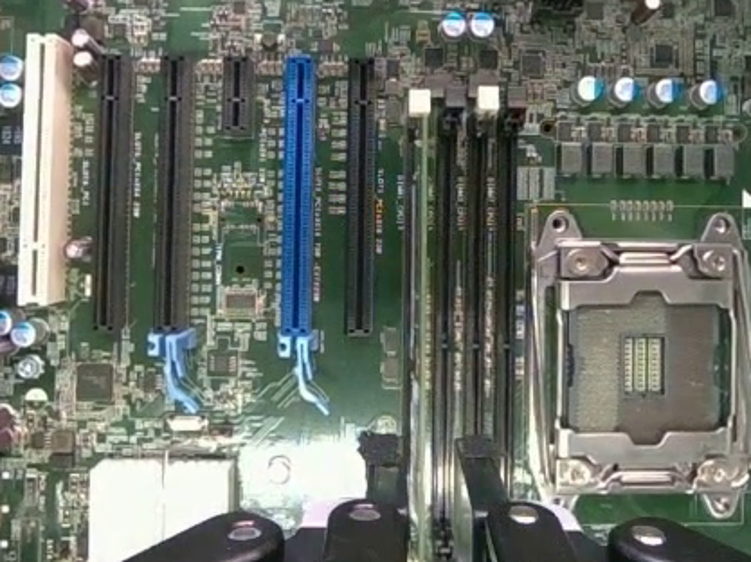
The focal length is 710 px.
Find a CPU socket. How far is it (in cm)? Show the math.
Location: (645, 400)
Edges: (647, 491), (650, 241)
Apparent span = √((650 - 647)² + (491 - 241)²) = 250 px
True span ≈ 8.4 cm
Depth = focal length · true span / apparent span = 710 · 8.4 / 250 = 23.9 cm
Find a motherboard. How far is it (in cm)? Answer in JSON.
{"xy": [425, 190], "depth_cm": 23.7}
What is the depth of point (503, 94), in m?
0.23
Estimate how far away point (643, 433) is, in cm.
23.9
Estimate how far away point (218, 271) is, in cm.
24.0
